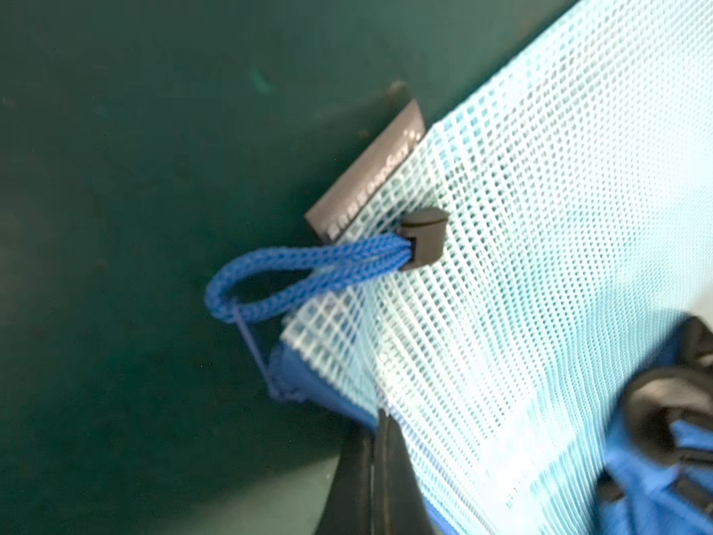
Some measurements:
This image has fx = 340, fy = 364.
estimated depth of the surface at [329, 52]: 2.3 inches
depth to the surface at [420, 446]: 4.1 inches
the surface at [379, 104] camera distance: 2.6 inches
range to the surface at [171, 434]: 2.8 inches
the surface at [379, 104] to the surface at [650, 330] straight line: 7.6 inches
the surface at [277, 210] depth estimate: 2.6 inches
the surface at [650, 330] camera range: 6.7 inches
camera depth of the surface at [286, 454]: 3.4 inches
